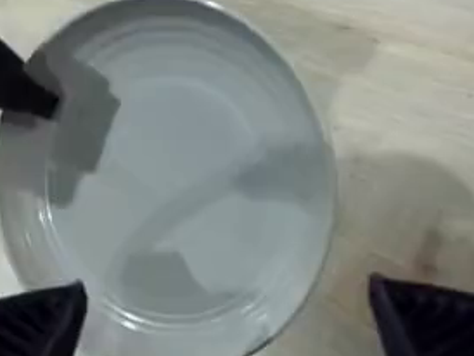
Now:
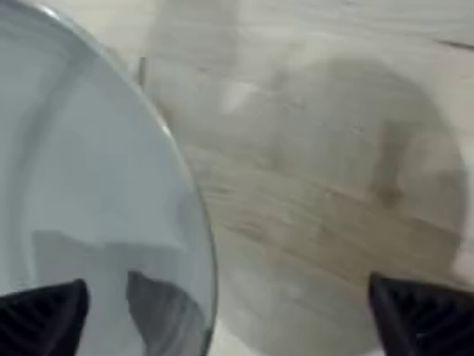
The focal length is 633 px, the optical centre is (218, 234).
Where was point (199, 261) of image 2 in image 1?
[318, 232]
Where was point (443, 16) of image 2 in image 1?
out of view
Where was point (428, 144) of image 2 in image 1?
[467, 233]
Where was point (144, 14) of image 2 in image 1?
hidden
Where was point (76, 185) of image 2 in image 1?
[231, 165]
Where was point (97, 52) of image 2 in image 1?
[293, 70]
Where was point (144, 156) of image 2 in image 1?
[296, 150]
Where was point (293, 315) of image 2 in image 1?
[321, 352]
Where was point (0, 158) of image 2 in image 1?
[177, 134]
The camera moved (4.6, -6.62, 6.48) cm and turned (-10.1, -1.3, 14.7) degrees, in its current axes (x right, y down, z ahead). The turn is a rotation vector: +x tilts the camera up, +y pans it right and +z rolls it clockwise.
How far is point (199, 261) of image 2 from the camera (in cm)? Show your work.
In image 1: (318, 232)
Lens distortion: small
Corrected for the turn = (318, 232) rotated by (10.1, 1.3, -14.7) degrees = (316, 92)
Parallax in y = 92 - 261 = -169 px
Pixels from centre = 92 - 234 = -142 px
Depth = (focal length * move down - pixels from centre * move ahead) / parallax = (633 * (-6.62) - (-142) * 6.48) / (-169) = (-4190.46 - (-920.16)) / (-169) = -3270.3 / (-169) = 19.4 cm
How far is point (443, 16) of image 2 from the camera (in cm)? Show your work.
In image 1: out of view, so can't triangulate
Depth: about 32.5 cm
